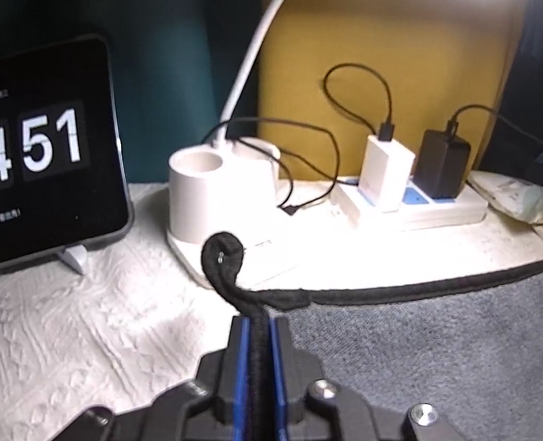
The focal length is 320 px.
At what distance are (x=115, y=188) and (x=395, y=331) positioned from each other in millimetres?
228

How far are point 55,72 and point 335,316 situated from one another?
0.280 metres

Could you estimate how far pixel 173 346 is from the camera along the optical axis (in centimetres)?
17.8

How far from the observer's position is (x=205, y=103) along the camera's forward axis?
29.2 centimetres

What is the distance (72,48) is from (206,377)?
282mm

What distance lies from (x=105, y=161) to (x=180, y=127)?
3.36 inches

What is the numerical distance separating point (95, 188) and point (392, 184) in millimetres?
254

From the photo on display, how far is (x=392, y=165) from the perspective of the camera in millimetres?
265

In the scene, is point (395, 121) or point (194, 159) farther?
point (395, 121)

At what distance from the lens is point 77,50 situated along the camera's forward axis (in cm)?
21.5

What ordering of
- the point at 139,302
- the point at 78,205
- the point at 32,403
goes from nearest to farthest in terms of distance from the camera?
the point at 32,403, the point at 139,302, the point at 78,205

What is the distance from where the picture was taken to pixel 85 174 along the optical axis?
0.753 ft

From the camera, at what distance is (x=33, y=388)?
0.133 m

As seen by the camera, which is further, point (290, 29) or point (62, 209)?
point (290, 29)

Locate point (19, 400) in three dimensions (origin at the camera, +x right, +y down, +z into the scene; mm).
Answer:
(-147, 103, 123)

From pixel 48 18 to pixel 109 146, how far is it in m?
0.155

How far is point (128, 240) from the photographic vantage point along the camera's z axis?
0.844 feet

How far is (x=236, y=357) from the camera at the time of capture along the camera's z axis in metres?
0.087

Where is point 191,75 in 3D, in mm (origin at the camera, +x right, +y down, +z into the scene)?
(-71, -134, 268)

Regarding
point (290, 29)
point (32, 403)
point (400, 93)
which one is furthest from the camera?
point (400, 93)

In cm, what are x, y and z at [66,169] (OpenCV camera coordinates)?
(-16.5, -4.5, 22.1)

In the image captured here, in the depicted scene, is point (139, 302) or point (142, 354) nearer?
point (142, 354)

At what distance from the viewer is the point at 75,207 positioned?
0.226m
